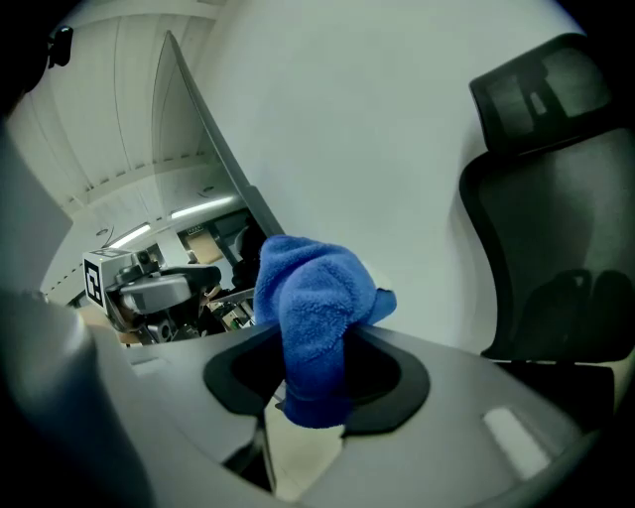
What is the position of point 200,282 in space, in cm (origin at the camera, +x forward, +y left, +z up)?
(18.4, 17.1, -4.5)

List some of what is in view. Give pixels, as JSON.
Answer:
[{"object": "cloth", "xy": [312, 297]}]

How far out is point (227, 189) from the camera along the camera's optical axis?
8.353 ft

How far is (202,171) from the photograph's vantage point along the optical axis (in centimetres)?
178.6

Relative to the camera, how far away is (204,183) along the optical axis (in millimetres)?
1982

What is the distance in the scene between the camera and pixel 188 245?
105.56 inches

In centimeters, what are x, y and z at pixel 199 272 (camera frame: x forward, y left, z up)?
(18.5, 17.2, -3.0)

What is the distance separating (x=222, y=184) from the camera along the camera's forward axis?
2.302 meters

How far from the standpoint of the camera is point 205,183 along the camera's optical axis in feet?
6.549

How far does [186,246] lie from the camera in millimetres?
2641

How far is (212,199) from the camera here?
8.149 ft
